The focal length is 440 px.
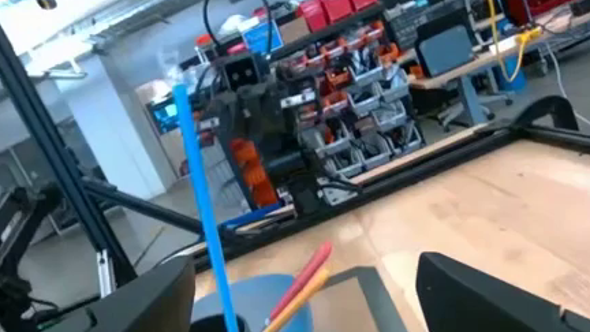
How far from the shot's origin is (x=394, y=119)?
2318 millimetres

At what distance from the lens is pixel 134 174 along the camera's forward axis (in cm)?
516.9

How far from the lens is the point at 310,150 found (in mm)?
751

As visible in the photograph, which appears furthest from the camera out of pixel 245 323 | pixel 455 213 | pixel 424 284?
pixel 455 213

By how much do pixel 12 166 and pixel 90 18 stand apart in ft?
6.16

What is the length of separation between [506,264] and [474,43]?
215.9 cm

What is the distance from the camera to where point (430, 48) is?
7.678 feet

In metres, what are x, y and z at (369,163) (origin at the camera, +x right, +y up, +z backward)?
(0.384, 0.010, -2.368)

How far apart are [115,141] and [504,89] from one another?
4112mm

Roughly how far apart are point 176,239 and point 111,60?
7.884 feet

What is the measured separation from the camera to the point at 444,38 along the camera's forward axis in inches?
91.66

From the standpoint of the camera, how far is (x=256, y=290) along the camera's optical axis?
482 mm

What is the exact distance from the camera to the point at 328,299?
0.51m

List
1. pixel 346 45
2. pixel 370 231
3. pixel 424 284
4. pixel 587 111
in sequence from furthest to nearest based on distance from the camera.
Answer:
pixel 587 111, pixel 346 45, pixel 370 231, pixel 424 284

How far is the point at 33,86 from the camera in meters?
0.72

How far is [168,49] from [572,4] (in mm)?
4022

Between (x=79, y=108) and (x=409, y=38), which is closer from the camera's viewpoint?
(x=409, y=38)

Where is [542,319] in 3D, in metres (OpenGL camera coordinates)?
(0.039, -0.024, -0.071)

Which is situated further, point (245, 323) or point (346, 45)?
point (346, 45)

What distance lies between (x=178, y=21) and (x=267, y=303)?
513.0 cm

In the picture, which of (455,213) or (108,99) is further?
(108,99)

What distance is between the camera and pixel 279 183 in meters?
0.76

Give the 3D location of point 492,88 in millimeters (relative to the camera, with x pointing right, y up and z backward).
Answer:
(1709, 670, -4037)
